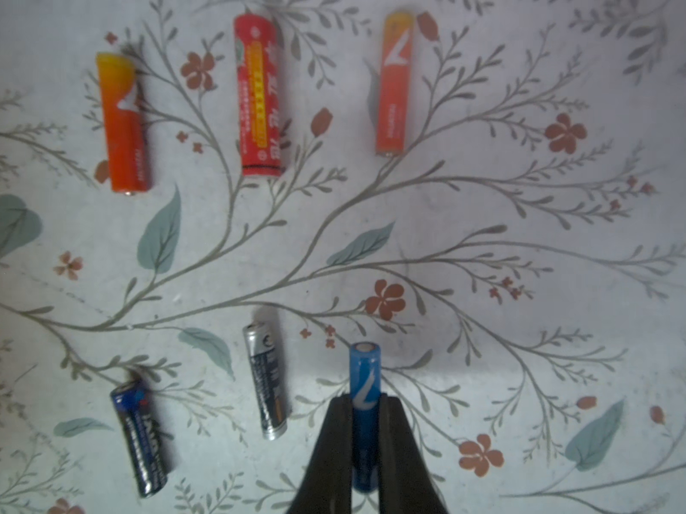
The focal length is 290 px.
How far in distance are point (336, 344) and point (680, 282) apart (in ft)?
0.466

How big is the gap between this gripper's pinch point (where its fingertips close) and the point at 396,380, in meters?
0.029

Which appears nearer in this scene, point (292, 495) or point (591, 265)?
point (591, 265)

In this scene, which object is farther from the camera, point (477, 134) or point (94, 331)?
point (94, 331)

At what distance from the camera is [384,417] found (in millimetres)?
82

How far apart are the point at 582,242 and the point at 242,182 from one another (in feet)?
0.447

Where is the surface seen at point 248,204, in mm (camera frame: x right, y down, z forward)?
(-36, -19, 115)

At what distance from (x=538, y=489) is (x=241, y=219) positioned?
167 mm

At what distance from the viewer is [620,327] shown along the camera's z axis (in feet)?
0.363

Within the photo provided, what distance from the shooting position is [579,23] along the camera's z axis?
0.322ft

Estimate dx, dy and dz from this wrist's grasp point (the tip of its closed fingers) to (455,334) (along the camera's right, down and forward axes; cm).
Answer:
(3.9, -1.9, 2.0)

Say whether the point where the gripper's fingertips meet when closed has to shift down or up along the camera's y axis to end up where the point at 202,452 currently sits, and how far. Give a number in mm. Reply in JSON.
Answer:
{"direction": "down", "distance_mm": 30}

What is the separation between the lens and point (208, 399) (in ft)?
0.417

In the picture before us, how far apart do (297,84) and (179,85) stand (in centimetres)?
4.4

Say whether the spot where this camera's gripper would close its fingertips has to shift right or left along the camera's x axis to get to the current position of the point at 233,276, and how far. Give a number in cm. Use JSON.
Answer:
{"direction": "left", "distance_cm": 5.2}

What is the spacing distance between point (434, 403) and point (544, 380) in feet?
0.154

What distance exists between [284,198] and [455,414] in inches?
4.34

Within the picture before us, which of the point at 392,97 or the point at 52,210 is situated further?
the point at 52,210

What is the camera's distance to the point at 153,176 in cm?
11.6

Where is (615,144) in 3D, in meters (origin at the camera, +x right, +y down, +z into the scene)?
(0.105, -0.040, 0.102)

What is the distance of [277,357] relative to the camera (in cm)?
12.2

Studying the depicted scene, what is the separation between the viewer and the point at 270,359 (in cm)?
11.5

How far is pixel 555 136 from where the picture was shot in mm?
103

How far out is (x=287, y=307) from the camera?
119 mm

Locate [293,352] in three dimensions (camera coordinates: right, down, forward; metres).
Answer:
(-0.020, 0.037, 0.122)
